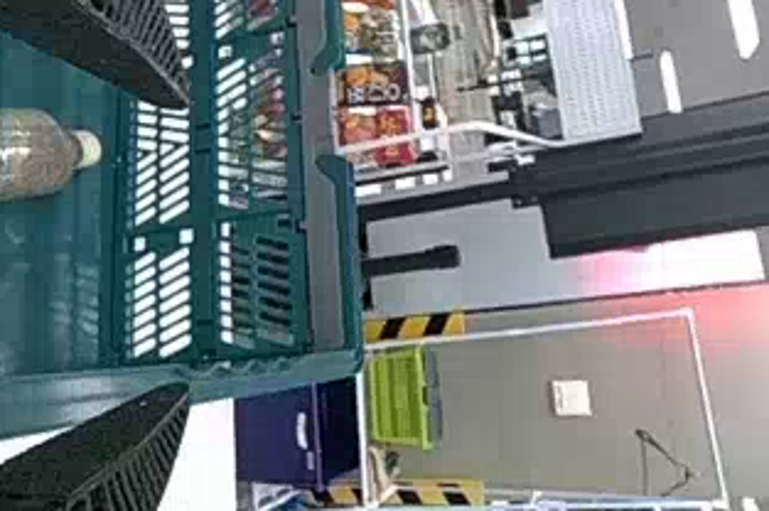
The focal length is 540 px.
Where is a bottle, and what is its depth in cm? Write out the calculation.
Position in the image: (42, 153)
Opposite edges: (47, 114), (47, 195)
Span in the image = 195 - 114 = 81 px
Real span ~ 6.4 cm
Distance = focal length * real span / span in the image = 540 * 6.4 / 81 = 42.7 cm
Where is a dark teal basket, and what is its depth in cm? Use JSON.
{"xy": [136, 276], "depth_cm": 49.2}
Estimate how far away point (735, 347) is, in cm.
181.8
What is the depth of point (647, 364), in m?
1.898
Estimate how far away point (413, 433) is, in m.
1.836
